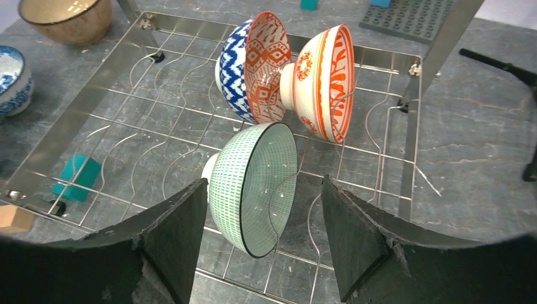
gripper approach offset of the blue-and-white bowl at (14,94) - 20.3 cm
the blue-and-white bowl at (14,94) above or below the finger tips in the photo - above
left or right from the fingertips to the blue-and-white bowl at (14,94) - left
